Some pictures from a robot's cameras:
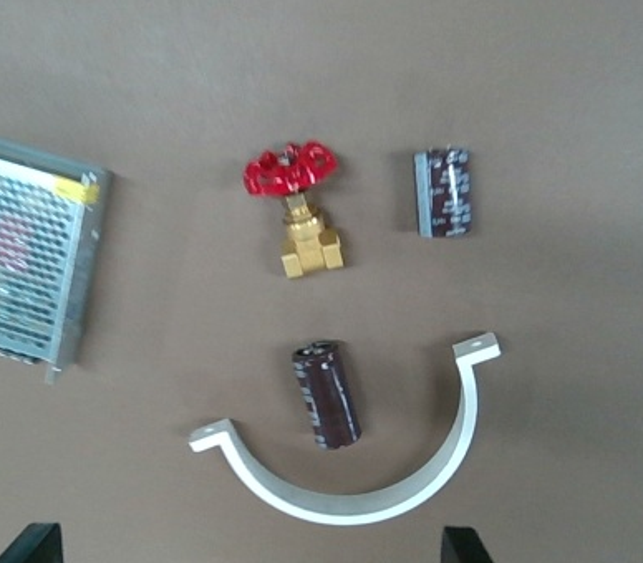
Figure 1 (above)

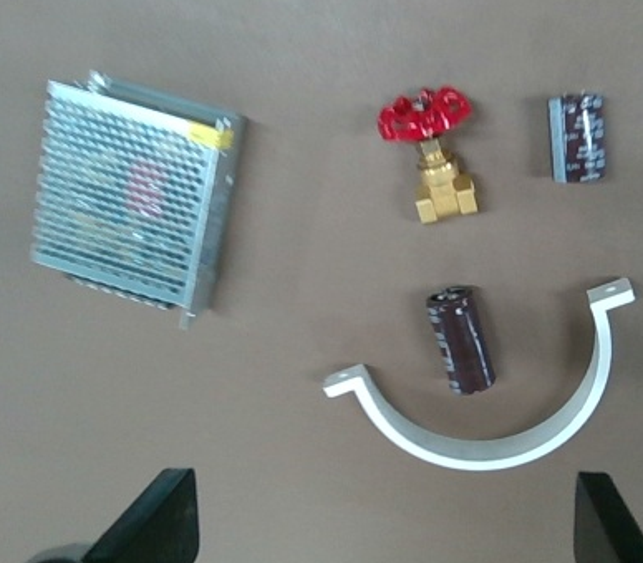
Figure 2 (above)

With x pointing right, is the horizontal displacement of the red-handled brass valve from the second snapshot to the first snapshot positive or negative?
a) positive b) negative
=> b
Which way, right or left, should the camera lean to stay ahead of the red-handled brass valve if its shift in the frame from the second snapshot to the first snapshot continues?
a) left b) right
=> a
